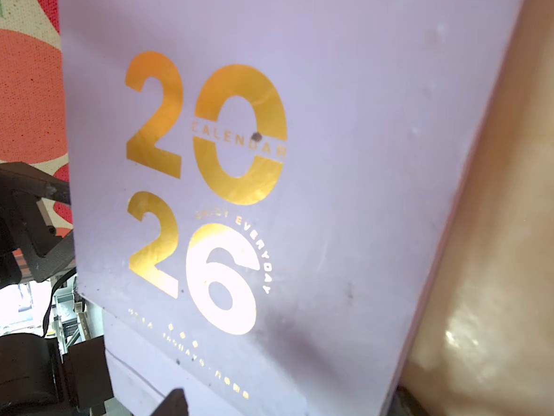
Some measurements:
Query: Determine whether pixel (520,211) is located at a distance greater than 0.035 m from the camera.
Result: yes
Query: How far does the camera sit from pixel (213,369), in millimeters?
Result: The depth is 128 mm.
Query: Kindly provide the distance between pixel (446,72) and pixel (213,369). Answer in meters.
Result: The distance is about 0.124 m.
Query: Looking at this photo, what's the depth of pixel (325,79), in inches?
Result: 3.0 in, roughly.
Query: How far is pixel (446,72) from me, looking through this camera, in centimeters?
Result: Around 6.3 cm.
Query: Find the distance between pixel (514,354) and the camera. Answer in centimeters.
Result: Close to 6.9 cm.
